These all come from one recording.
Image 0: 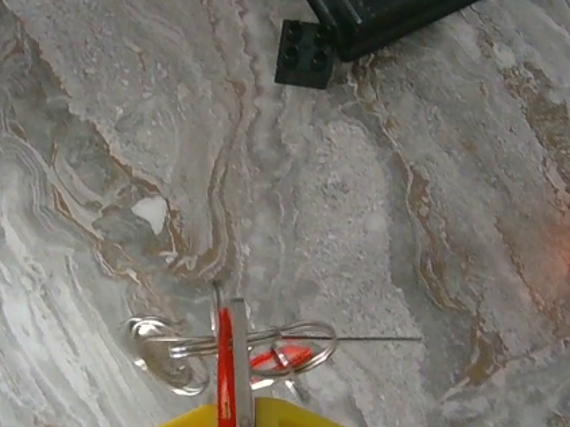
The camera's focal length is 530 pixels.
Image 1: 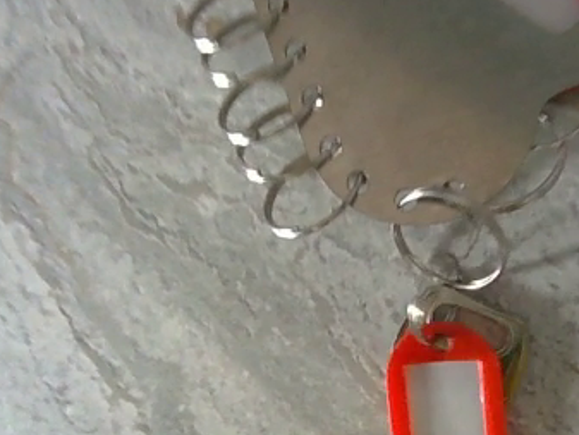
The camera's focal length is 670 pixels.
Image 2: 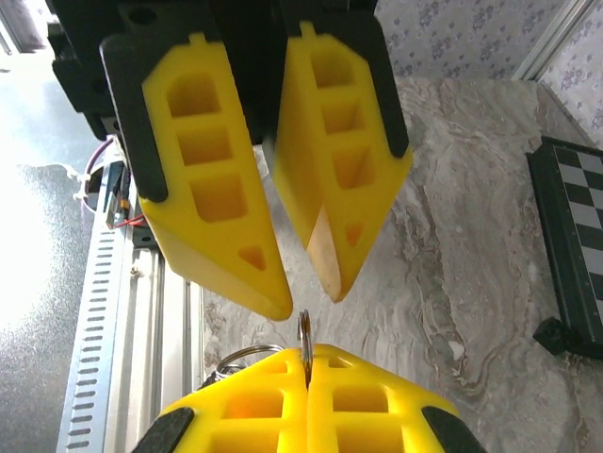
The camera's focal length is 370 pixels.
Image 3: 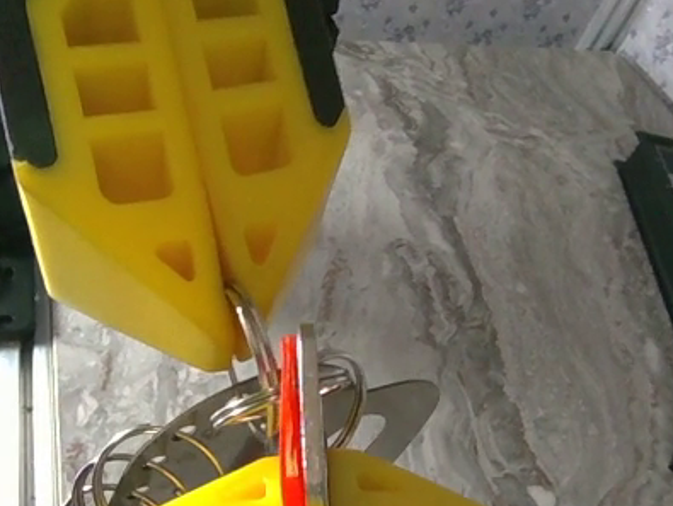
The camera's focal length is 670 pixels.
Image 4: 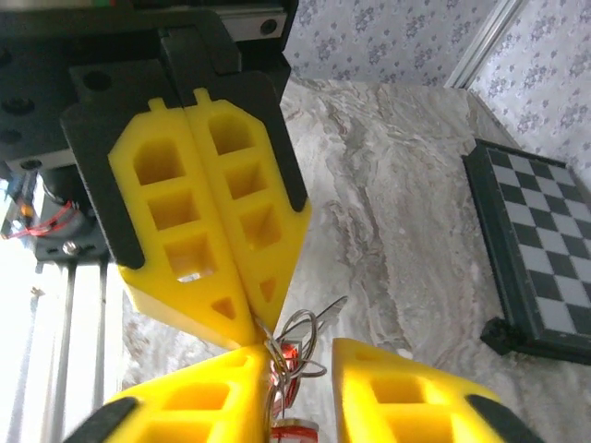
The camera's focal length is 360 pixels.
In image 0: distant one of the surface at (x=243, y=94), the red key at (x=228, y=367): surface at (x=243, y=94)
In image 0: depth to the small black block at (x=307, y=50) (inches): 12.1
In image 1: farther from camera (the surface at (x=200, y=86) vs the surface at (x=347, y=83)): surface at (x=200, y=86)
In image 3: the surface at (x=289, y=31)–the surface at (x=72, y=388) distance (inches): 14.1
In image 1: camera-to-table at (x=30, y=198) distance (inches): 6.5
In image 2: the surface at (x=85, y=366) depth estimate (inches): 14.6
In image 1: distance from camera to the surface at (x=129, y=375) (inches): 6.0
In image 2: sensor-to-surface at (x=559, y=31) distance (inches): 29.4
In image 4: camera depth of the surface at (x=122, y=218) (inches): 3.1
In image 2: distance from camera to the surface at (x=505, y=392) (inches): 16.3
